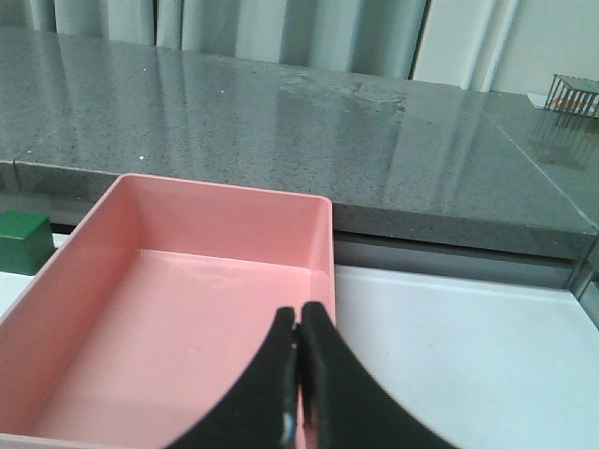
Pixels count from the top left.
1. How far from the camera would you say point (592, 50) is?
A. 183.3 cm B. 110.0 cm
B.
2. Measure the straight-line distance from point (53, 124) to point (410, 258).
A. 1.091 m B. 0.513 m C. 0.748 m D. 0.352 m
B.
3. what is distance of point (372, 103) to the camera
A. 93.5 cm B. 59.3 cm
A.
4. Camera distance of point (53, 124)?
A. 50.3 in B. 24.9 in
B.
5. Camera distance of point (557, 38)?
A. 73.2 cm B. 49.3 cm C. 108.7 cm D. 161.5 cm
C.
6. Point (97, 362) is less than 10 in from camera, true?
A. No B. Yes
A.
